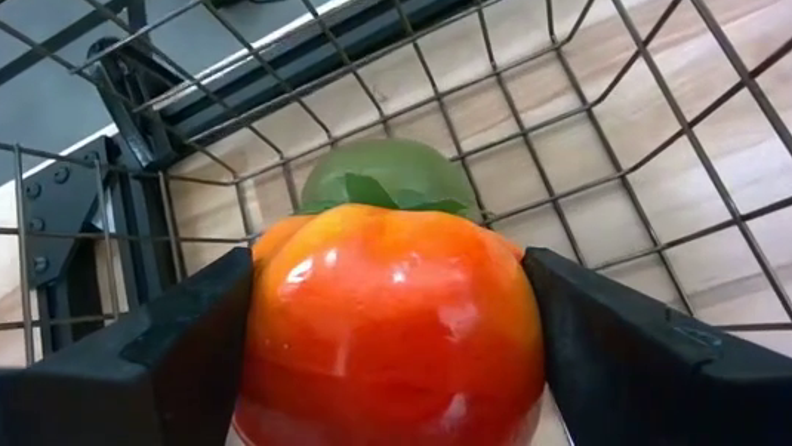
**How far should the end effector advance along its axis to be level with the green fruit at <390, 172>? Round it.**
2 in

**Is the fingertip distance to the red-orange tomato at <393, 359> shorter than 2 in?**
Yes

